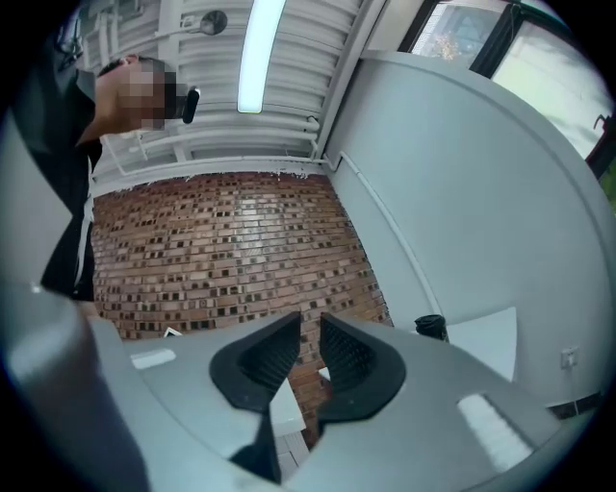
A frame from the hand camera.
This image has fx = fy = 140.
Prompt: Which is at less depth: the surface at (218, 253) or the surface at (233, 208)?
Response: surface at (218, 253)

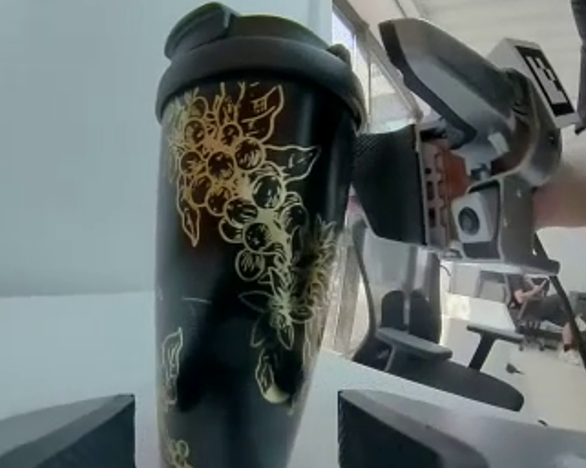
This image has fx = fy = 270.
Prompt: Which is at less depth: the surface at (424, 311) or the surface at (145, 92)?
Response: surface at (145, 92)

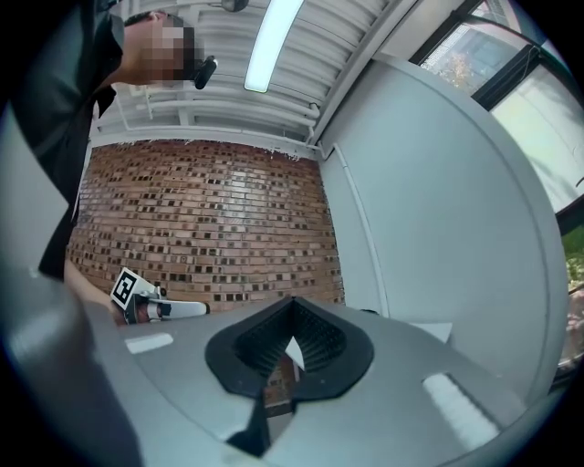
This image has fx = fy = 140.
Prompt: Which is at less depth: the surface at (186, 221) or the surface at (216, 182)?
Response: surface at (186, 221)

